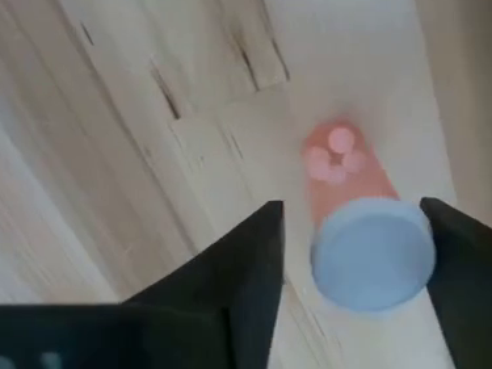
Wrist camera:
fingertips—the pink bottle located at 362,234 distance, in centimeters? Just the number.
2.0

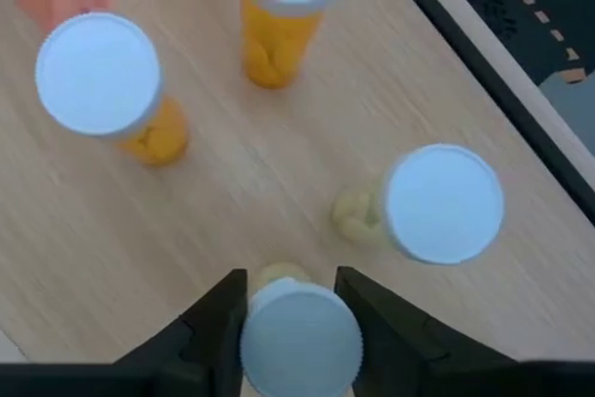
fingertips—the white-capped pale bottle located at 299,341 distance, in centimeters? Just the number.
3.0

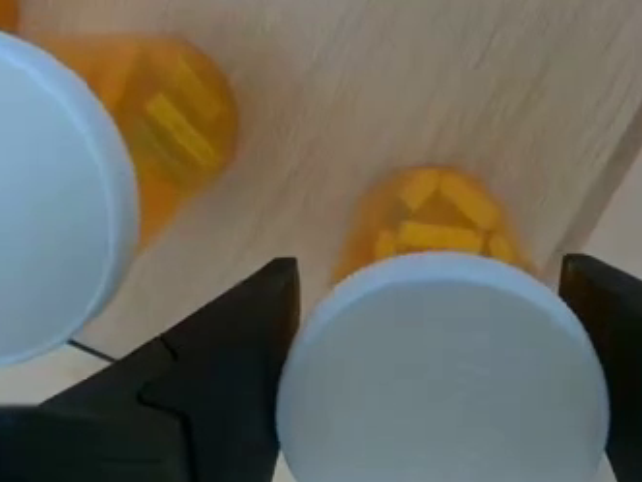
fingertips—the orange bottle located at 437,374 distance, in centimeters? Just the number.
2.6

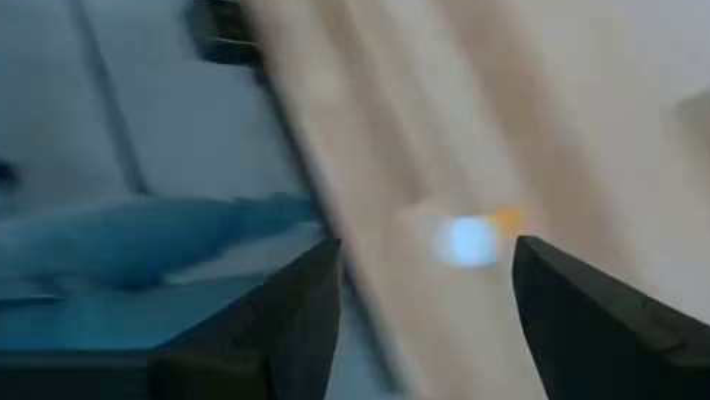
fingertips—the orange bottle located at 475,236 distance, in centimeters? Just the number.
15.2

